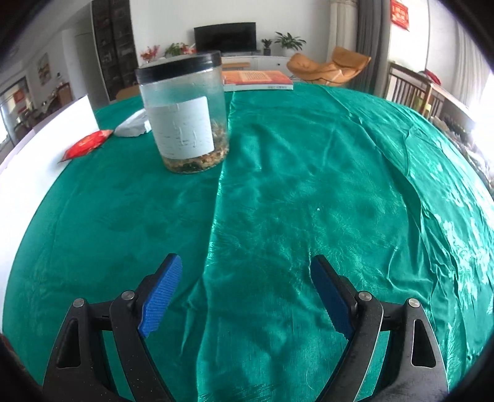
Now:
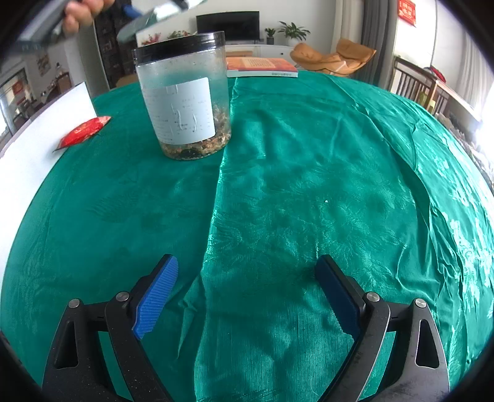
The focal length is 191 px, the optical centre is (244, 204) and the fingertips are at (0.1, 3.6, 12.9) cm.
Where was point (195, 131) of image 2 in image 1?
[196, 147]
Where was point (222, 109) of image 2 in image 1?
[220, 125]
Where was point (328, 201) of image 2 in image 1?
[319, 209]
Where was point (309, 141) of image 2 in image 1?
[303, 153]
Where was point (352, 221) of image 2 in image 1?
[343, 227]
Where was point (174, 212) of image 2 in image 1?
[177, 222]
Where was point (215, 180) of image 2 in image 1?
[214, 192]
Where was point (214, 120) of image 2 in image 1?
[213, 136]
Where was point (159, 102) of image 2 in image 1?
[161, 119]
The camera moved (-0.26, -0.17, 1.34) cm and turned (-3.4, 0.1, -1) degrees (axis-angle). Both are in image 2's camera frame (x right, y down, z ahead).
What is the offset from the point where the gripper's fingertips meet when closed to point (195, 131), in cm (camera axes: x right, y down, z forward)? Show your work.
In image 1: (196, 147)
Lens distortion: small
Without the rotation = (196, 147) rotated by (3.4, -0.1, 1) degrees = (196, 134)
Parallax in y = 134 - 131 = 3 px, too small to triangulate
Estimated depth ≈ 16.8 cm
Right of the camera ≈ -4.7 cm
Down from the camera ≈ -6.9 cm
From the fingertips = (right, down, depth) - fingertips = (-4.7, -6.9, 16.8) - (0.1, 3.6, 12.9) = (-4.8, -10.5, 3.9) cm
If I closed now, would that point be between the fingertips? no
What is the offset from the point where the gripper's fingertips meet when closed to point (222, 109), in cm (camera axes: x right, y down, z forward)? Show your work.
In image 1: (220, 125)
Lens distortion: small
Without the rotation = (220, 125) rotated by (3.4, -0.1, 1) degrees = (221, 111)
Parallax in y = 111 - 109 = 2 px, too small to triangulate
Estimated depth ≈ 17.4 cm
Right of the camera ≈ -2.2 cm
Down from the camera ≈ -9.5 cm
From the fingertips = (right, down, depth) - fingertips = (-2.2, -9.5, 17.4) - (0.1, 3.6, 12.9) = (-2.3, -13.1, 4.5) cm
If I closed now, would that point be between the fingertips? no
